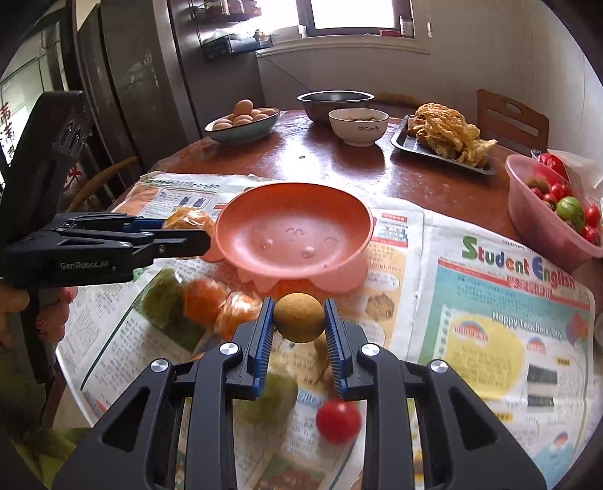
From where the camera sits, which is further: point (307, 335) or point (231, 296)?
point (231, 296)

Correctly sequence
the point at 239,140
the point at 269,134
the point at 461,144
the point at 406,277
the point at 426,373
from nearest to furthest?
the point at 426,373, the point at 406,277, the point at 461,144, the point at 239,140, the point at 269,134

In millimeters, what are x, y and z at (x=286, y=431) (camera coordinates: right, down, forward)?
(-8, 120, 118)

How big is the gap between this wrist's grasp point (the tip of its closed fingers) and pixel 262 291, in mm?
50

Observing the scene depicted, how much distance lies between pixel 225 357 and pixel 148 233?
0.09 metres

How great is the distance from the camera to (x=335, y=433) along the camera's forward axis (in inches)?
3.91

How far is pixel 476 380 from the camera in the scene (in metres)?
0.11

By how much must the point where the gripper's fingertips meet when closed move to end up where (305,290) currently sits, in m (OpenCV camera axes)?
(0.004, -0.004, 0.053)

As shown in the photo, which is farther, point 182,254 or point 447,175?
point 447,175

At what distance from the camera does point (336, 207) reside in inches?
9.64

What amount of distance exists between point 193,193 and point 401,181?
317 mm

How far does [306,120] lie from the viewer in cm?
55.4

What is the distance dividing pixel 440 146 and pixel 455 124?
0.06 m

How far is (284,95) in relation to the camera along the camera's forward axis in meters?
1.08

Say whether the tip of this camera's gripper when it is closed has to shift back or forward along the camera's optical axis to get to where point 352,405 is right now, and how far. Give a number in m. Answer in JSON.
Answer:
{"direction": "back", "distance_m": 0.018}

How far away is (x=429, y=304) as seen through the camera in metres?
0.17

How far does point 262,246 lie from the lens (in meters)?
0.23

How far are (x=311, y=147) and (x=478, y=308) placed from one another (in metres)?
0.38

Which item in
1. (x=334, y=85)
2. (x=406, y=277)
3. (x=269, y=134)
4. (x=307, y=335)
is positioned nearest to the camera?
(x=307, y=335)

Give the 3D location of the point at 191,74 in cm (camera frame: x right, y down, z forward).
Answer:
(-42.0, -68.8, 63.9)

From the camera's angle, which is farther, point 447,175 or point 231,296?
point 447,175

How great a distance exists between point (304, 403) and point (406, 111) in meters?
1.28

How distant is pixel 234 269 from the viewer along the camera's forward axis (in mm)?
220

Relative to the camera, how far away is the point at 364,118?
1.371 ft

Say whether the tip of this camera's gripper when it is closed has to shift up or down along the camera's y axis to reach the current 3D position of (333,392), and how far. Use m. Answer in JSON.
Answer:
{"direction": "down", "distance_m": 0.060}

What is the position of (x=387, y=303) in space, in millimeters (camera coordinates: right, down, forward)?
(72, 44, 175)

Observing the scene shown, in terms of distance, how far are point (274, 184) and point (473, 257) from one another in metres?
0.24
